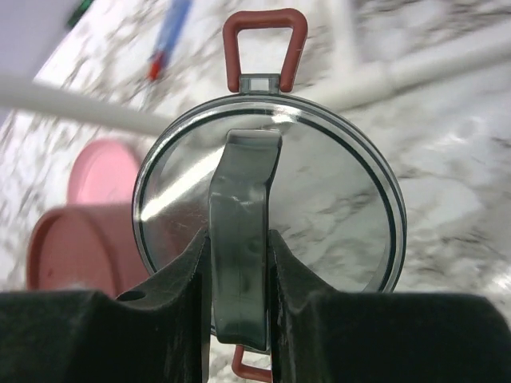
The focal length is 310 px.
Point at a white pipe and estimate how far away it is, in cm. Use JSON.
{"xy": [20, 93], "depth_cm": 21.7}
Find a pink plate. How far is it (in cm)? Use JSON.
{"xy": [105, 167], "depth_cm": 51.2}
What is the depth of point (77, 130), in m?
0.564
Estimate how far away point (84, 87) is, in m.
0.554
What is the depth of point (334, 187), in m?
0.158
